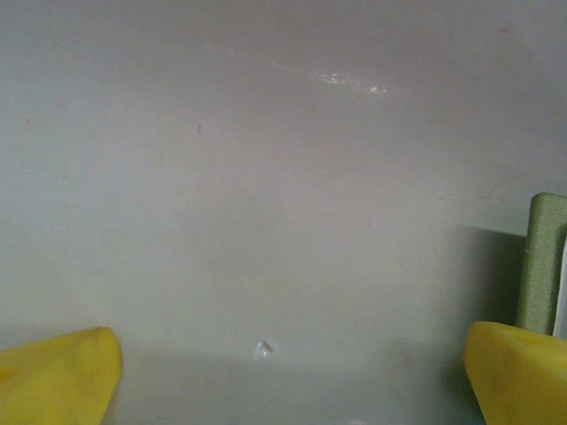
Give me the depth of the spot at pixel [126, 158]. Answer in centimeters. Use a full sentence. From where the picture was taken, the spot at pixel [126, 158] is about 9.6 centimeters away.
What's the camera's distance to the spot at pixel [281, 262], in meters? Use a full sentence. In this image, the depth of the spot at pixel [281, 262] is roughly 0.102 meters.
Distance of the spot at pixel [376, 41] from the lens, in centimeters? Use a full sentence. From the viewpoint of this photo, the spot at pixel [376, 41] is 11.0 centimeters away.
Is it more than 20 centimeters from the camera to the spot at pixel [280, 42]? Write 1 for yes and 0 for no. 0
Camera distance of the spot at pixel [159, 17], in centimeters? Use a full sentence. The spot at pixel [159, 17] appears at a camera distance of 10.0 centimeters.
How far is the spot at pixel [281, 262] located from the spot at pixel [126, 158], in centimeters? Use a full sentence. Going straight from the spot at pixel [281, 262] to the spot at pixel [126, 158] covers 5.2 centimeters.
